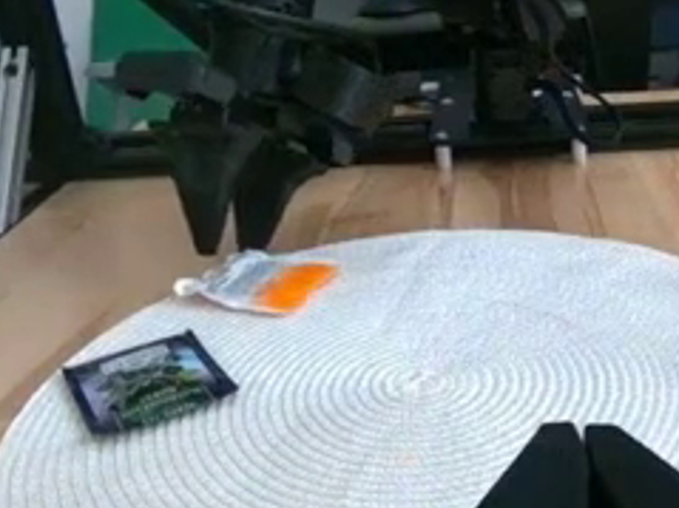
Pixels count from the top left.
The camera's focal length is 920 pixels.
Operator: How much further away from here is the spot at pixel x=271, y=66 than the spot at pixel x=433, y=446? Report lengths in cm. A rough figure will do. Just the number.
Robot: 16
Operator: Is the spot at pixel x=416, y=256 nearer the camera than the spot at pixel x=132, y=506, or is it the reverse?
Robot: spot at pixel x=132, y=506
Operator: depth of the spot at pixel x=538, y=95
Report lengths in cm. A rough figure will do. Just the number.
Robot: 74
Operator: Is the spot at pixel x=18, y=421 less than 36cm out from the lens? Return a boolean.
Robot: false
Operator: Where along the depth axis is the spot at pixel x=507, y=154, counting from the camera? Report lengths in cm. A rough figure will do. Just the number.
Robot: 74
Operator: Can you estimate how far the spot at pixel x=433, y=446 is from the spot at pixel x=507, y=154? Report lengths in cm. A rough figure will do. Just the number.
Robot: 40
